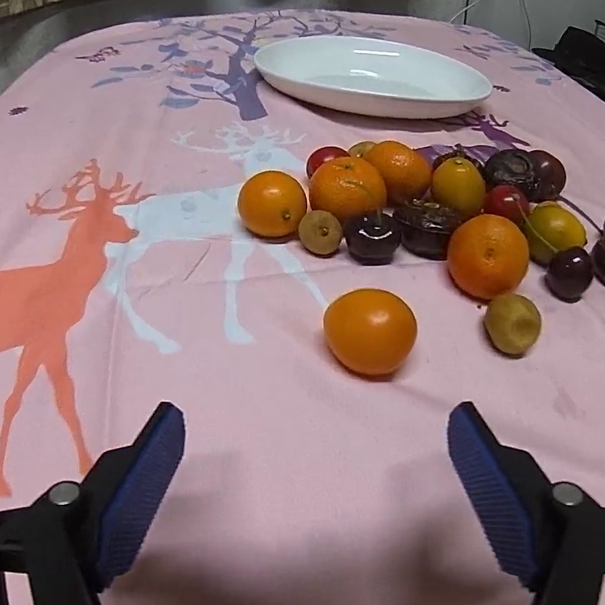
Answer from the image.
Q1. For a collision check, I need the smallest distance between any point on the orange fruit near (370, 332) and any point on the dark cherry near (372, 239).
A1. 0.050 m

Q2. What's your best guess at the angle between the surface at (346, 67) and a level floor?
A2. 8°

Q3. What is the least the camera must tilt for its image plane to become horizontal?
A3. 42°

